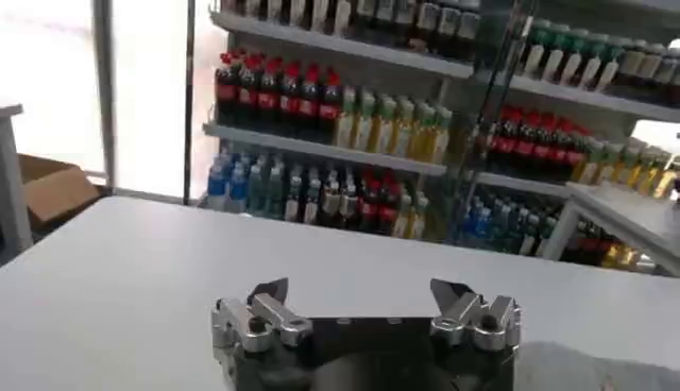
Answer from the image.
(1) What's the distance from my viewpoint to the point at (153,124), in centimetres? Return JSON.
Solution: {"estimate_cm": 186.9}
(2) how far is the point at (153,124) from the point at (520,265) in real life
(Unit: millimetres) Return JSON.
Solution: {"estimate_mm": 1906}
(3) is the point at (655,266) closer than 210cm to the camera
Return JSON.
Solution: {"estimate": true}
